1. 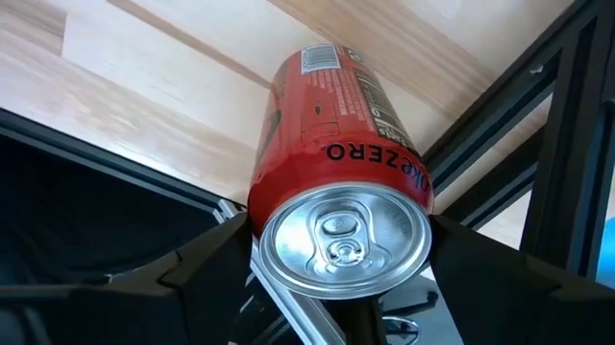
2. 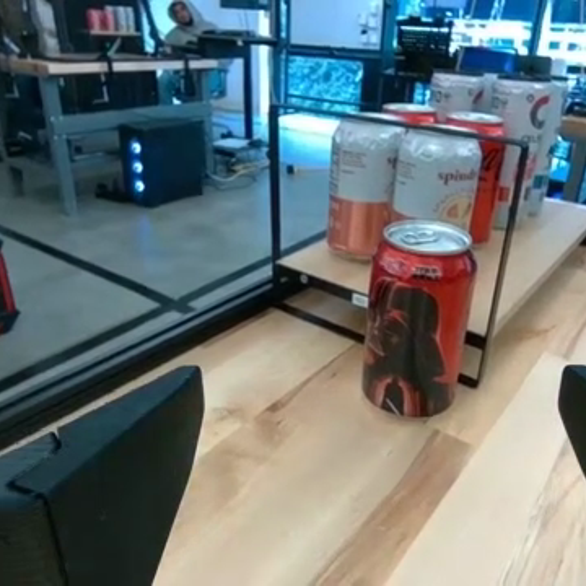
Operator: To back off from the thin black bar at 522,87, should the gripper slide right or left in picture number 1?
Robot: left
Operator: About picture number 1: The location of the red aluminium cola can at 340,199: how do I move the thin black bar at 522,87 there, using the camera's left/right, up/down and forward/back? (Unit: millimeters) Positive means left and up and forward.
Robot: +115, -58, -91
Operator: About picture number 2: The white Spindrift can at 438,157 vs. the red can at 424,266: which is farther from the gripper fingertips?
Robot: white Spindrift can
